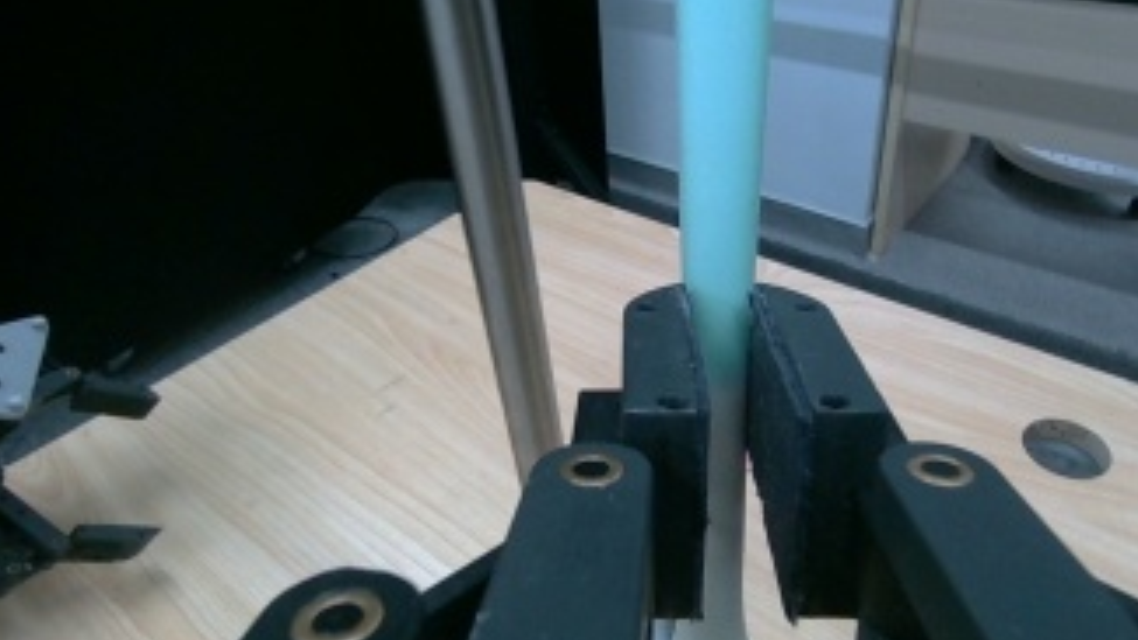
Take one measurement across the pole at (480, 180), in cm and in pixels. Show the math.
Real span ~ 1.7 cm
Opposite edges: (457, 184), (519, 174)
Span in pixels = sqrt((519 - 457)**2 + (184 - 174)**2) = 63 px
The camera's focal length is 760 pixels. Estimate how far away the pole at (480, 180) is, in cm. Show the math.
Depth = focal length * real span / span in pixels = 760 * 1.7 / 63 = 20.5 cm
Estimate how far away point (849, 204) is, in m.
1.696
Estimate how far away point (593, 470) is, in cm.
7.2
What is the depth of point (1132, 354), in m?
1.419
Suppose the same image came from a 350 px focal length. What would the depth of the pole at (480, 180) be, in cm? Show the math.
Depth = focal length * real span / span in pixels = 350 * 1.7 / 63 = 9.4 cm
